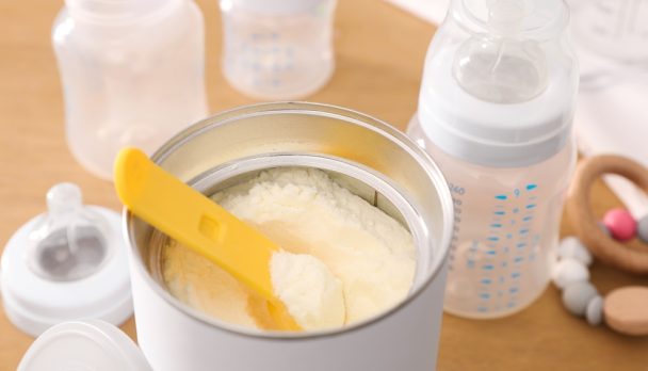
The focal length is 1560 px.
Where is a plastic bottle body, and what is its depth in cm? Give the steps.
Location: (501, 230)
Edge pixels: (492, 316), (505, 168)
Apparent size = √((505 − 492)² + (316 − 168)²) = 149 px
Actual size ≈ 6.8 cm
Distance = focal length × actual size / apparent size = 1560 × 6.8 / 149 = 71.2 cm
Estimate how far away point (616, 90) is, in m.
0.81
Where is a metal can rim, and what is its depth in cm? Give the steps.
Location: (321, 111)
Edge pixels: (129, 245), (446, 188)
Apparent size = √((446 − 129)² + (245 − 188)²) = 322 px
Actual size ≈ 12.5 cm
Distance = focal length × actual size / apparent size = 1560 × 12.5 / 322 = 60.6 cm
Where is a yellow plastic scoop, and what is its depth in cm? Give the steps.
Location: (200, 227)
Edge pixels: (117, 157), (298, 325)
Apparent size = √((298 − 117)² + (325 − 157)²) = 247 px
Actual size ≈ 9.2 cm
Distance = focal length × actual size / apparent size = 1560 × 9.2 / 247 = 58.1 cm
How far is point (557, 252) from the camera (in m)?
0.75
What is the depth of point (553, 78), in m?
0.68
